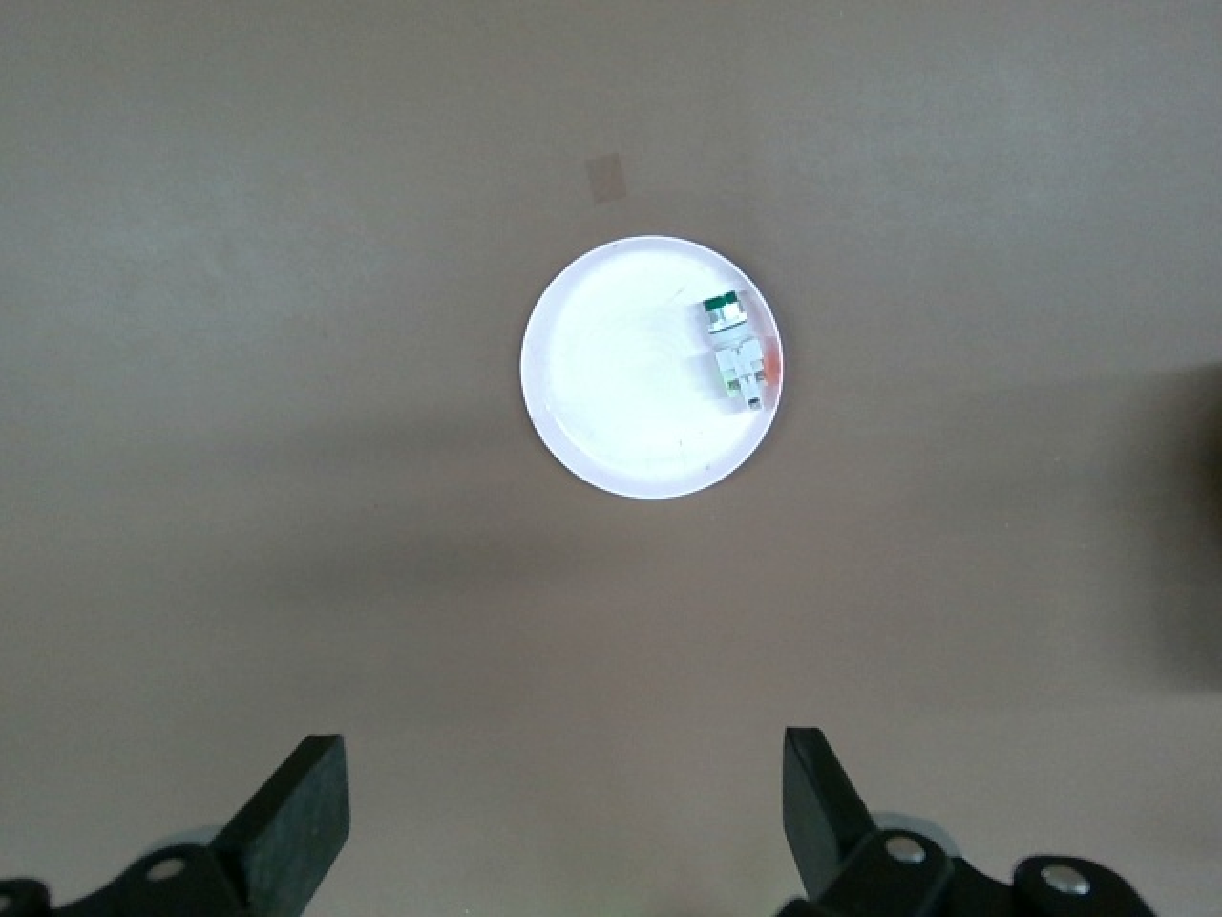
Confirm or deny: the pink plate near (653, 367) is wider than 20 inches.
No
